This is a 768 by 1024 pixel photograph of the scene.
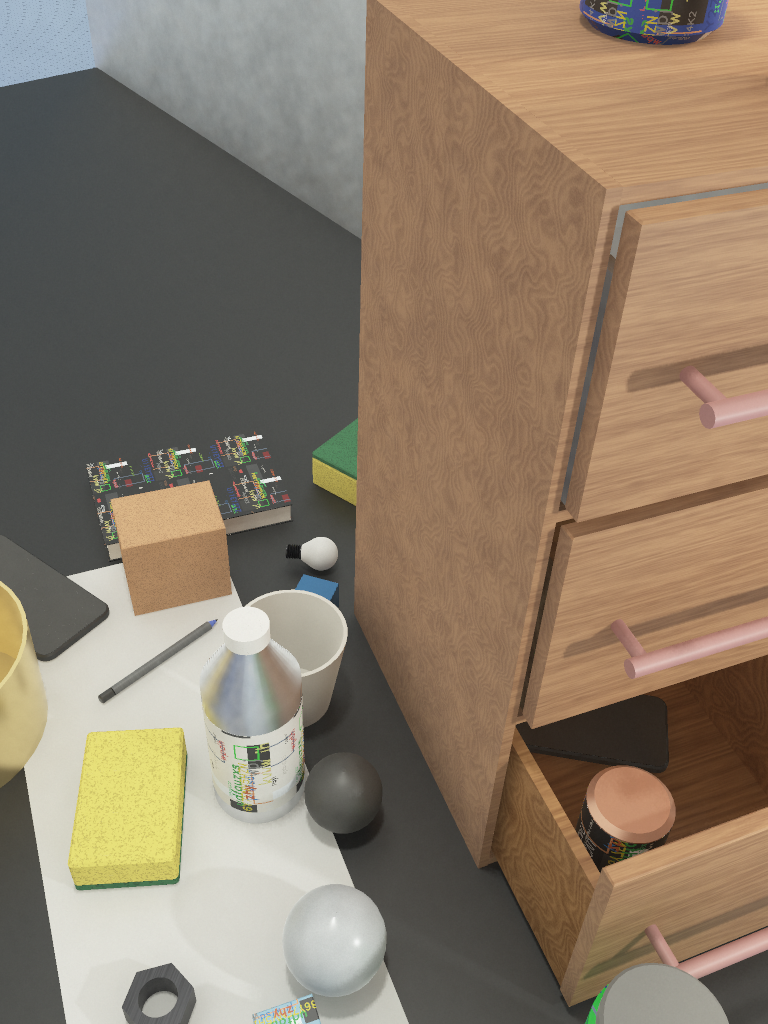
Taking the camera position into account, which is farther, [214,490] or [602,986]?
[214,490]

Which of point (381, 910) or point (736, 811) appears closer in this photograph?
point (381, 910)

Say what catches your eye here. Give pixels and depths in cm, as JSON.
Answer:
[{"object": "ball", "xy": [334, 940], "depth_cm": 62.2}]

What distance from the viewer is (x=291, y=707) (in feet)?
2.234

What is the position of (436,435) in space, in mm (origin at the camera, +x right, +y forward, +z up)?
(32, 615, 46)

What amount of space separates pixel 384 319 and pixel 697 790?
42.5 centimetres

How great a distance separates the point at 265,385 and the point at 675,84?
2.419ft

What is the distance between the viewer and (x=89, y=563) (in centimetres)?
94.1

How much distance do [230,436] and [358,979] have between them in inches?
22.73

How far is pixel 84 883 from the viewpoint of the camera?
700 mm

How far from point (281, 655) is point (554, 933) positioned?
0.249m

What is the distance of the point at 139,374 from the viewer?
3.824 ft

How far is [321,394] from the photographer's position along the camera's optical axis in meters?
1.149

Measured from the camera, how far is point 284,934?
64.3 cm

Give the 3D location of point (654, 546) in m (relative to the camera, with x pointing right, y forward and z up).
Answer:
(0.141, 0.530, -0.018)

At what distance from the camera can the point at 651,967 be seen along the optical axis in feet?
1.777

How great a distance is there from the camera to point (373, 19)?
56.3cm

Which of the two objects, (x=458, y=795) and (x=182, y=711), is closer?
(x=458, y=795)
